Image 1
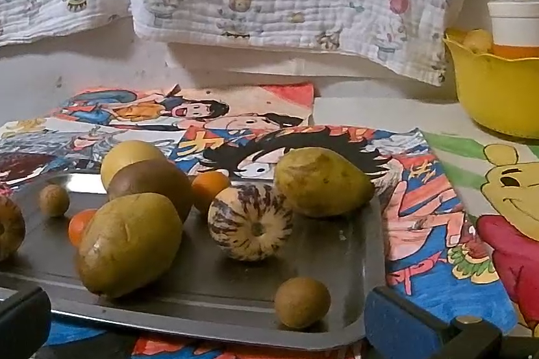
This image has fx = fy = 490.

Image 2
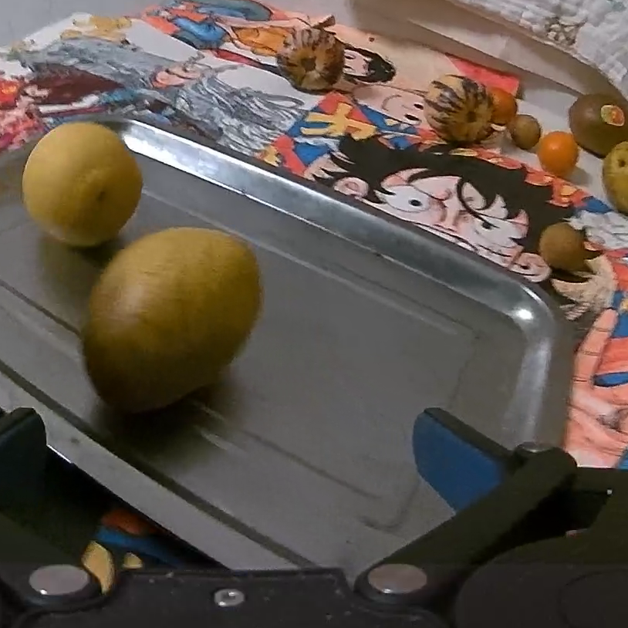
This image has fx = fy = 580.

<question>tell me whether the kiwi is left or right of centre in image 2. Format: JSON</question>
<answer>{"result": "right"}</answer>
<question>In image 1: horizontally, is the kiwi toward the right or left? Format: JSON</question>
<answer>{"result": "left"}</answer>
